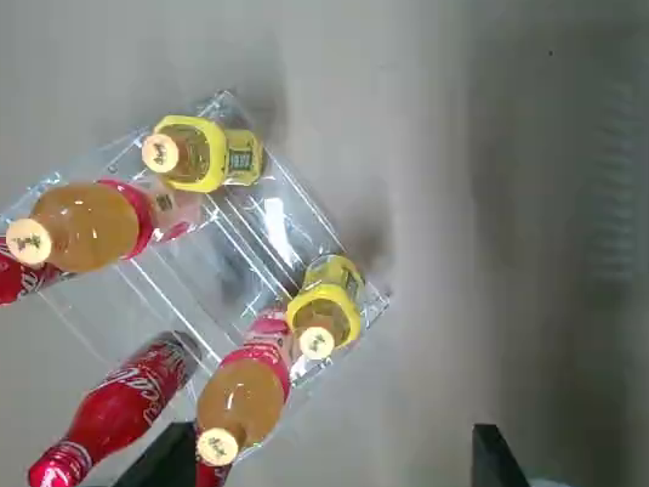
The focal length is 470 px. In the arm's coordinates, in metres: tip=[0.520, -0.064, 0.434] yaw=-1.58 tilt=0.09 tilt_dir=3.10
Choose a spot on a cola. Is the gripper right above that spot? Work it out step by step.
Cola: at (118, 408)
Spot straight below the gripper: (362, 243)
Error right in the image ~ -0.169 m
Error up in the image ~ -0.080 m
Image right, in the arm's axes = (cos(yaw), sin(yaw)) = (cos(-1.58), sin(-1.58)) = (-0.009, -1.000)
Image up, in the arm's axes = (-sin(yaw), cos(yaw)) = (1.000, -0.009)
Move = error right * image right + error up * image up = -0.169 * (-0.009, -1.000) + (-0.080) * (1.000, -0.009) = (-0.078, 0.170) m
Target = tip + move = (0.520, -0.064) + (-0.078, 0.170) = (0.442, 0.106) m
Distance to move = sqrt((-0.078)**2 + 0.170**2) = 0.187 m
Lined up (within 0.02 m)? 0.187 >= 0.02, so no
